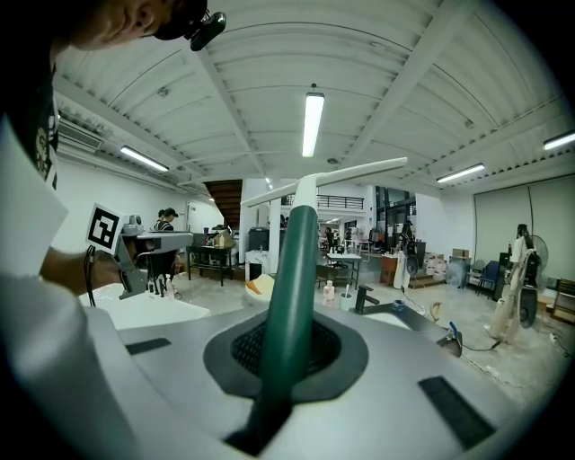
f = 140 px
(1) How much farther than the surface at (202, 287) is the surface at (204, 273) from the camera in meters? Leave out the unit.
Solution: 0.65
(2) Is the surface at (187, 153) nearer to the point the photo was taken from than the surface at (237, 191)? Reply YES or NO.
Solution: YES.
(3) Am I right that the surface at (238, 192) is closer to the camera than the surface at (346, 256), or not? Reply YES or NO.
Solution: NO.
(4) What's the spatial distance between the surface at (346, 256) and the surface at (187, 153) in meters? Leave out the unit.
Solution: 4.26
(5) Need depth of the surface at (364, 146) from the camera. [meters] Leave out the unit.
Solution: 1.83
